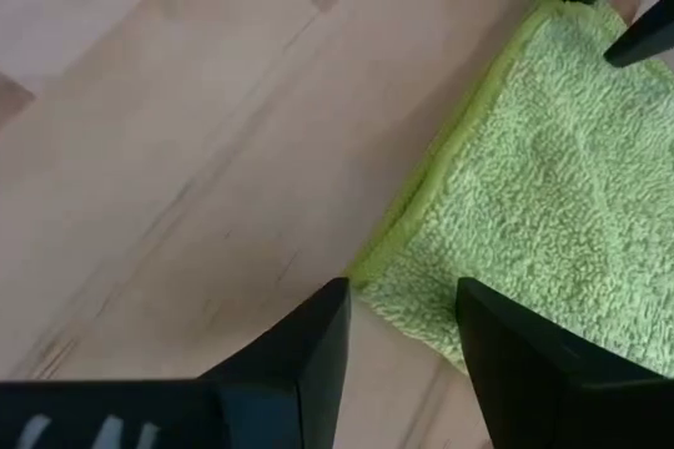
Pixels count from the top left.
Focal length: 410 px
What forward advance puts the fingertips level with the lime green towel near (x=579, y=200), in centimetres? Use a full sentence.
The remaining forward travel before the fingers are even with the lime green towel near (x=579, y=200) is 3.7 cm.
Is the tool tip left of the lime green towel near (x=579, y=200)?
yes
